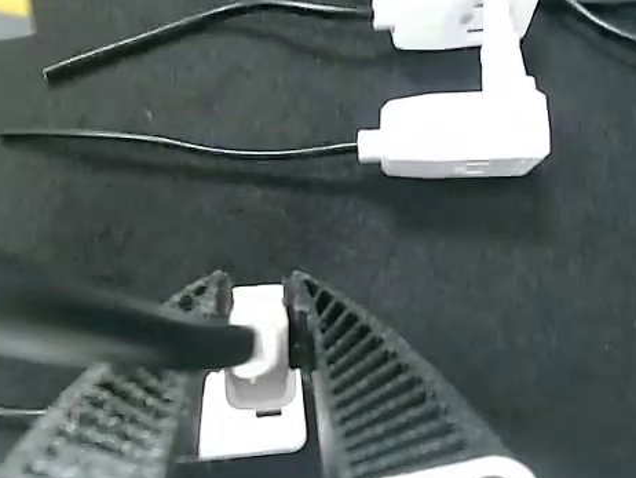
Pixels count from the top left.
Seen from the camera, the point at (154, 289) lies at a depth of 195 mm.
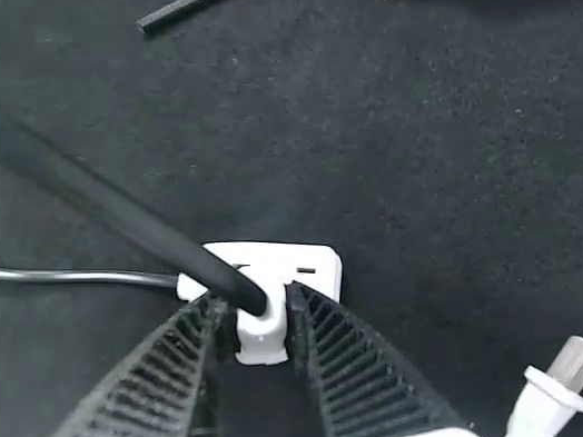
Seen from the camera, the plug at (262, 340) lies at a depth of 125 mm.
